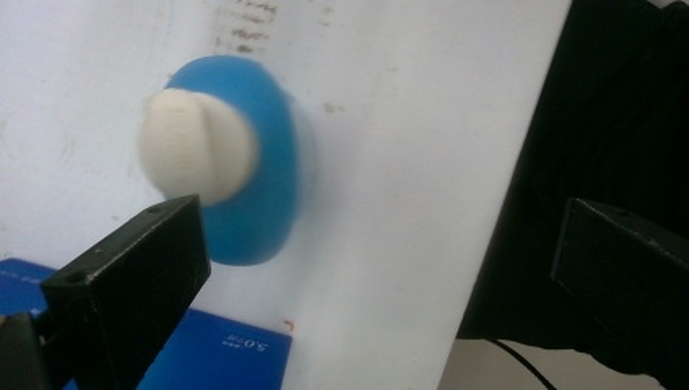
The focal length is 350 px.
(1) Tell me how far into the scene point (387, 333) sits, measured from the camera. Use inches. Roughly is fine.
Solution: Around 12 inches.
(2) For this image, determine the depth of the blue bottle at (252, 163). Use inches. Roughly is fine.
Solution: Around 4 inches.
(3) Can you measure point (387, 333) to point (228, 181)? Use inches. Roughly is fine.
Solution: Around 10 inches.
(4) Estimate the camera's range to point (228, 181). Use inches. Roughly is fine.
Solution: Around 3 inches.
